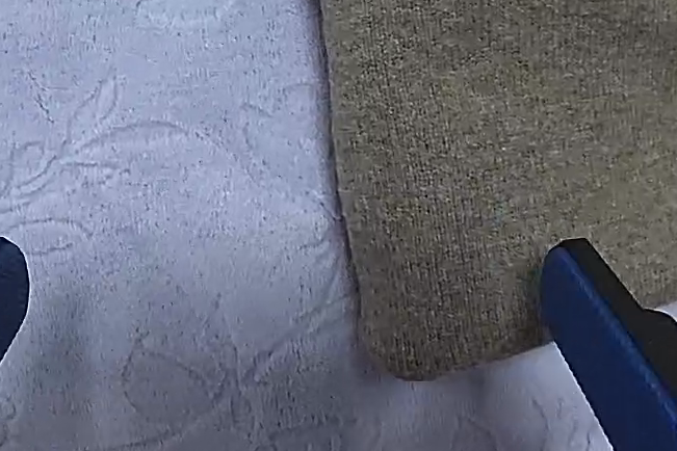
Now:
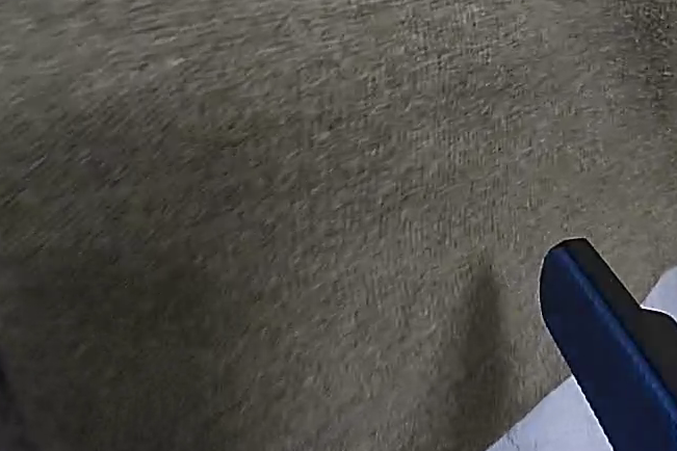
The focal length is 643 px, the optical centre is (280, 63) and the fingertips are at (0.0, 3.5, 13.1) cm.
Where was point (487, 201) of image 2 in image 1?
out of view
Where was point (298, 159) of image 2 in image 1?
out of view
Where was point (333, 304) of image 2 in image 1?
[578, 97]
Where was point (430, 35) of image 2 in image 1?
out of view
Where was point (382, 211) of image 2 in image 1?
[620, 34]
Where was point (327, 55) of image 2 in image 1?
out of view
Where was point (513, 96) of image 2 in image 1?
out of view
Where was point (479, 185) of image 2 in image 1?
out of view
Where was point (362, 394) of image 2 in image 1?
[593, 184]
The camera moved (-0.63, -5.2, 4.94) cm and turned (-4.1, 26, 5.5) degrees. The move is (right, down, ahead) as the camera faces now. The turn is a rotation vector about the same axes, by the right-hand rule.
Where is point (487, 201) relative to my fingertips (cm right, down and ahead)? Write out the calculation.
Match in image 1: out of view, so can't triangulate
Depth ≈ 13.7 cm
Right of the camera ≈ 4.6 cm
Down from the camera ≈ 3.1 cm
From the fingertips = (right, down, depth) - fingertips = (4.6, 3.1, 13.7) - (0.0, 3.5, 13.1) = (4.6, -0.4, 0.6) cm
Would closing now pinch that exact spot? maybe
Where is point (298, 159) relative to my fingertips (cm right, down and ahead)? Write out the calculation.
Match in image 1: out of view, so can't triangulate
Depth ≈ 10.9 cm
Right of the camera = (x - centre x) × depth / focal length = (298 - 280) × 10.9 / 643 = 0.3 cm
Down from the camera = (y - centre y) × depth / focal length = (159 - 63) × 10.9 / 643 = 1.6 cm
From the fingertips = (right, down, depth) - fingertips = (0.3, 1.6, 10.9) - (0.0, 3.5, 13.1) = (0.3, -1.9, -2.2) cm
Would closing now pinch that exact spot? no
